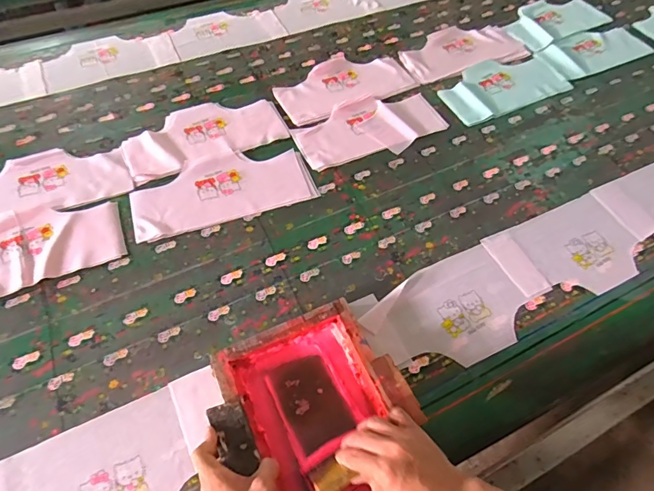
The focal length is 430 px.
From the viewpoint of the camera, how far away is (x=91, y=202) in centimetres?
75.2

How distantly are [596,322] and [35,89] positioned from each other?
1177 mm

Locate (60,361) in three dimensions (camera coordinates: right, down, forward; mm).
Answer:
(-379, 164, 607)

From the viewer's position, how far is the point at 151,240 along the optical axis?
719 mm

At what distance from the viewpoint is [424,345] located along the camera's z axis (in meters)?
0.635

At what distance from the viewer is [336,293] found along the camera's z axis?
2.221 feet

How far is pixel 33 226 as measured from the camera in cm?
72.0

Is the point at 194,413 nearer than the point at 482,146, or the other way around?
the point at 194,413

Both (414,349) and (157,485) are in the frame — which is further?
(414,349)

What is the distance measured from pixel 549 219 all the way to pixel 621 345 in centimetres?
23.5

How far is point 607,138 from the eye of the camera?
894mm

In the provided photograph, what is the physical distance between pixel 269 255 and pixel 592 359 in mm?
523

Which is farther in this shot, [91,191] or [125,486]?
[91,191]

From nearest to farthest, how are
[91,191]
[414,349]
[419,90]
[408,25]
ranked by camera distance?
1. [414,349]
2. [91,191]
3. [419,90]
4. [408,25]

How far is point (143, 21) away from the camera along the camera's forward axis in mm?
1110

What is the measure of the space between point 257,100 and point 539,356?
721 mm

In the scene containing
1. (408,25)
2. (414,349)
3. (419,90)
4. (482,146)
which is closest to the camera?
(414,349)

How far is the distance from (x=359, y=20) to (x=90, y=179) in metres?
0.783

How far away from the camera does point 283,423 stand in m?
0.573

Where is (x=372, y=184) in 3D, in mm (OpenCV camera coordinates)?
(85, -114, 799)

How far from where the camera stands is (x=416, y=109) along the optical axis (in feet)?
3.034

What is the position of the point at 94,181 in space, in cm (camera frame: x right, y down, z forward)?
(-42.4, -11.7, 77.7)

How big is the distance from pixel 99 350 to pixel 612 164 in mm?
970
